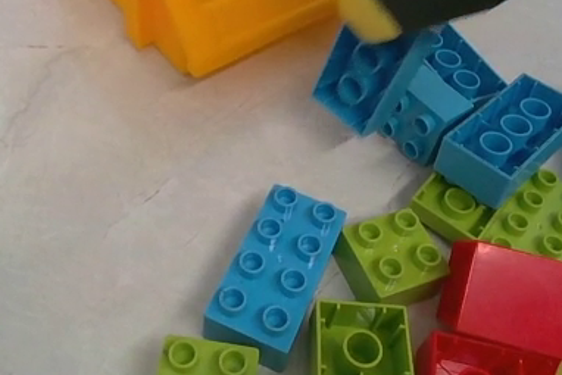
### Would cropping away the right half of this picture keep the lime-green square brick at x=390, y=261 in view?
No

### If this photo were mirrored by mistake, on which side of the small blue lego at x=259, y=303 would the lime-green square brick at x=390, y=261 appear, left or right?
Left

